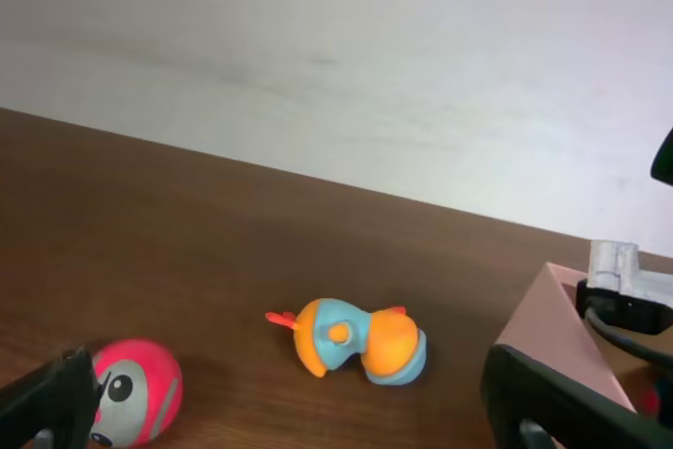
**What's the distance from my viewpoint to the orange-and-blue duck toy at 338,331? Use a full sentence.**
The camera is separated from the orange-and-blue duck toy at 338,331 by 0.282m.

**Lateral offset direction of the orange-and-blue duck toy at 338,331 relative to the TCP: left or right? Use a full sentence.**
Measured against the claw, the orange-and-blue duck toy at 338,331 lies right.

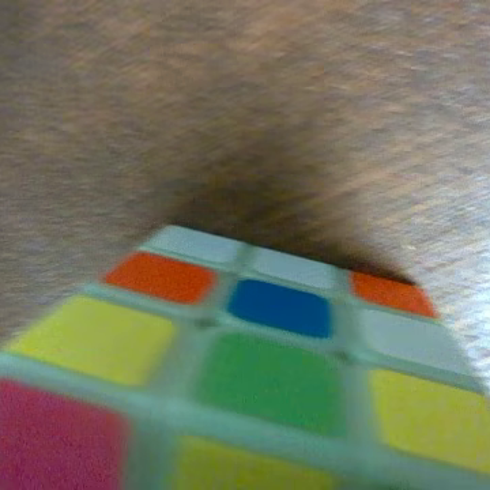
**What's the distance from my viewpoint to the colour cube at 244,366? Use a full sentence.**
The camera is separated from the colour cube at 244,366 by 0.052m.

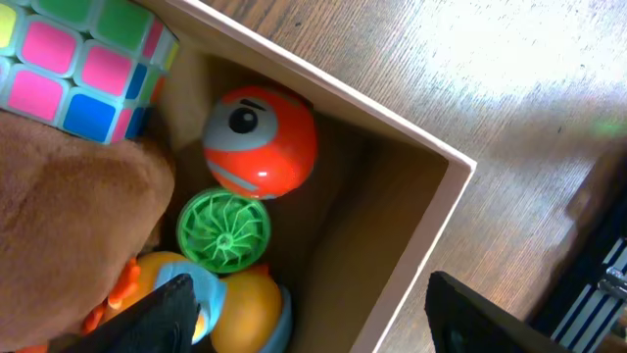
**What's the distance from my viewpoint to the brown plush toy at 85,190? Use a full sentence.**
The camera is separated from the brown plush toy at 85,190 by 0.113m.

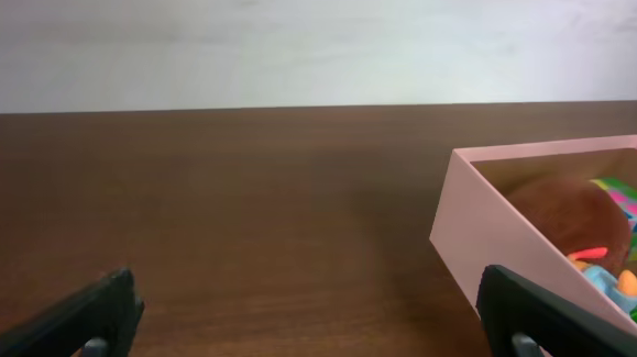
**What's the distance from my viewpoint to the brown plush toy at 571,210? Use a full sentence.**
The camera is separated from the brown plush toy at 571,210 by 0.279m.

